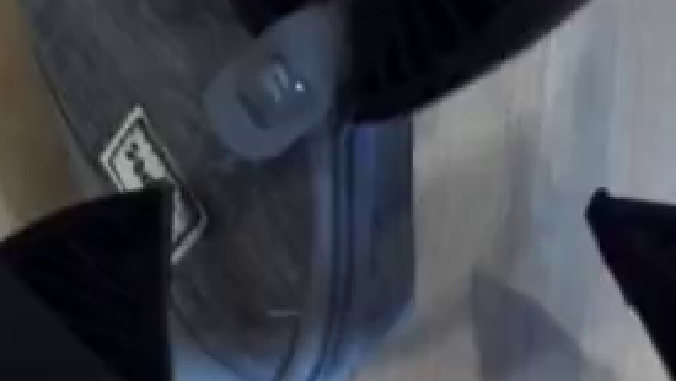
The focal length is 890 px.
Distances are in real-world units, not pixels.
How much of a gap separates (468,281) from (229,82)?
0.472 feet

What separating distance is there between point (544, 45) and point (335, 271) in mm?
176

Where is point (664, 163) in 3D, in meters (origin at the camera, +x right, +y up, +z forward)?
(0.106, 0.009, 0.320)

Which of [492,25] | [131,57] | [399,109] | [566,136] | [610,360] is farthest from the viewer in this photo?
[566,136]

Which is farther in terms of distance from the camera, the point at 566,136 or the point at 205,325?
the point at 566,136

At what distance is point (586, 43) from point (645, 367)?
11.3cm

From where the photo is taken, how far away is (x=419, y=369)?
27.3 centimetres

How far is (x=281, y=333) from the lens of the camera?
19.9cm

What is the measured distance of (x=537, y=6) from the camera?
12.2 centimetres

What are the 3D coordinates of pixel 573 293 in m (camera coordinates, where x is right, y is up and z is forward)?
(0.071, -0.032, 0.294)

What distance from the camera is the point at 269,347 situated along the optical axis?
0.668 feet

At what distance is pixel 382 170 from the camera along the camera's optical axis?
0.583ft

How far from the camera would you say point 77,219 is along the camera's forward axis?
17.0 centimetres

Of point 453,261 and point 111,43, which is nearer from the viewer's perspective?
point 111,43

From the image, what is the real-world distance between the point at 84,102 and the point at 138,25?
0.133 feet

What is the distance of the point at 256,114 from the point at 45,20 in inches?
4.22

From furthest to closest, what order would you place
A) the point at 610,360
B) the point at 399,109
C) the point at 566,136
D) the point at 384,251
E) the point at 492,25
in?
1. the point at 566,136
2. the point at 610,360
3. the point at 384,251
4. the point at 399,109
5. the point at 492,25

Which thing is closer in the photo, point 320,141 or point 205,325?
point 320,141

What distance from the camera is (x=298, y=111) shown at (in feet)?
0.52

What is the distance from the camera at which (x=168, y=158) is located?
21.3 cm

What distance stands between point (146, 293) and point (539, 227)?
0.17 meters

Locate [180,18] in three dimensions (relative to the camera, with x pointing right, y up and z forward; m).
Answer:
(-0.034, 0.037, 0.191)

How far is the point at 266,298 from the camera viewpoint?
0.20 meters
